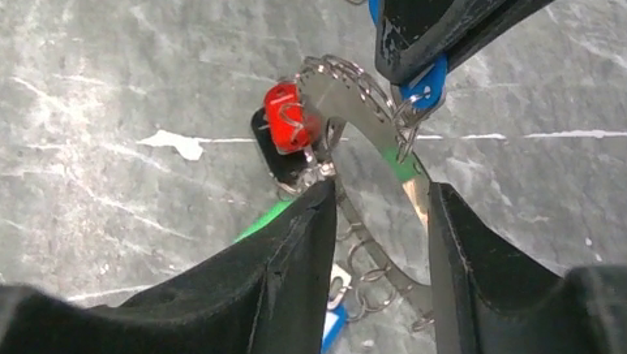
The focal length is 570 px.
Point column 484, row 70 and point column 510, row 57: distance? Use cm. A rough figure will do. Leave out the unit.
2

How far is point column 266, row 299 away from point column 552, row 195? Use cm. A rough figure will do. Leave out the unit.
29

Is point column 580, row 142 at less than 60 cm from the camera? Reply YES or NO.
YES

